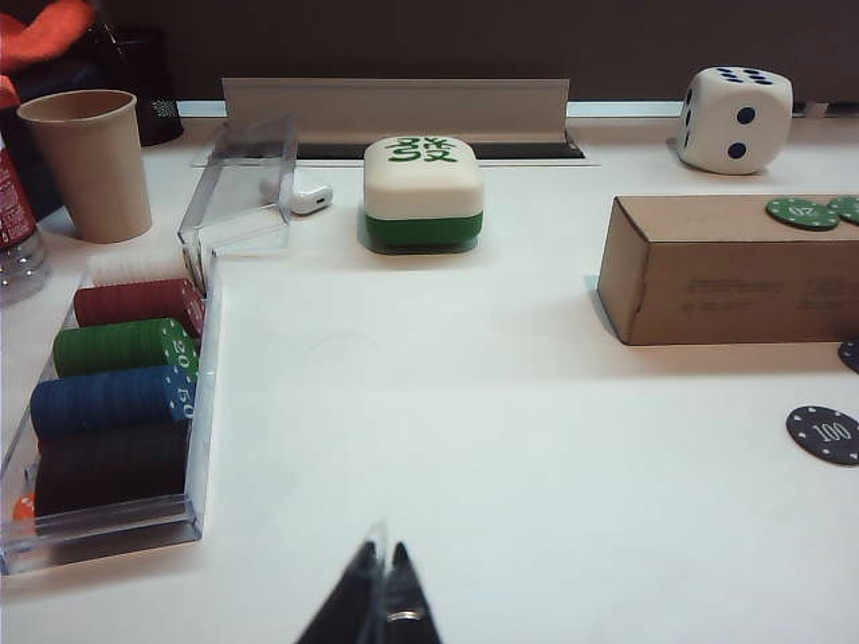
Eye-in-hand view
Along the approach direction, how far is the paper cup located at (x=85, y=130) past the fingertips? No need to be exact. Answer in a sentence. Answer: I'd say 35 cm.
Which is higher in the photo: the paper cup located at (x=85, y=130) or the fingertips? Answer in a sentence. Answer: The paper cup located at (x=85, y=130) is higher in the photo.
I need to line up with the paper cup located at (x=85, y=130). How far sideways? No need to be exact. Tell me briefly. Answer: Something like 23 cm to the left.
